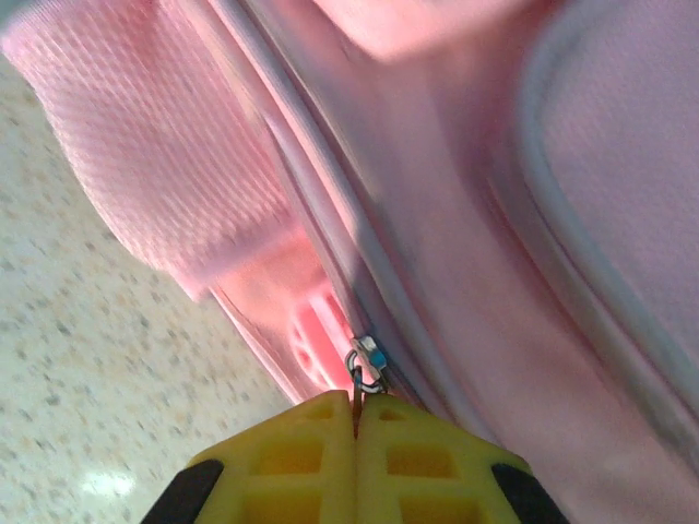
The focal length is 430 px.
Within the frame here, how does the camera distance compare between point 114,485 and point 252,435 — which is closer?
point 252,435

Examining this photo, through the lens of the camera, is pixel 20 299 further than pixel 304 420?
Yes

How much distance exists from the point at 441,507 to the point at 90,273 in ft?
0.494

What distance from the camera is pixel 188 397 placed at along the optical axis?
0.163 meters

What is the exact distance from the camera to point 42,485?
0.503ft

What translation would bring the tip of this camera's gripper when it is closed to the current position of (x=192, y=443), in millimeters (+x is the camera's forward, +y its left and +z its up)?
(70, 62, -36)

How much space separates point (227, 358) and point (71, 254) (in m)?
0.069

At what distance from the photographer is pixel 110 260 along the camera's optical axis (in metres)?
0.159

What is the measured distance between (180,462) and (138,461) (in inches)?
0.61

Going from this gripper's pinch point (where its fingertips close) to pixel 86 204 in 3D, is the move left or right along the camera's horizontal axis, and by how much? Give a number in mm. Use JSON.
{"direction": "left", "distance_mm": 100}

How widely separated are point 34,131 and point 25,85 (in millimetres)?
17

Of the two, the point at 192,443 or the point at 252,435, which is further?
the point at 192,443

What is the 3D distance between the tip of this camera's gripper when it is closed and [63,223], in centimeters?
13.4

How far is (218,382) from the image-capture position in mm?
165

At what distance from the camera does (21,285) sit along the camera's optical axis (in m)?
0.153

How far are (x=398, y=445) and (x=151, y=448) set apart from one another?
0.129 m

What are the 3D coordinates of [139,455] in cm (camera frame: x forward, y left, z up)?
(15.9, 7.9, -7.4)

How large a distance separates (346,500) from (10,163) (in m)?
0.171

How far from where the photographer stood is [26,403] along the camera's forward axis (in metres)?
0.153

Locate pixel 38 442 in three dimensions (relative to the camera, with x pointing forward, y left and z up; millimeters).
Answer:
(153, 113, -66)

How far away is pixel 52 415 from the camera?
0.154m

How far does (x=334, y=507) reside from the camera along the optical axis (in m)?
0.054

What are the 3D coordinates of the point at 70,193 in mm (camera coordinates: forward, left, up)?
(157, 104, 25)

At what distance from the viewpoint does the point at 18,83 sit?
0.155 m

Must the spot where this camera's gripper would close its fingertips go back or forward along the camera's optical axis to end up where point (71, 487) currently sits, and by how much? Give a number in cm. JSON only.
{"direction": "forward", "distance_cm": 6.2}
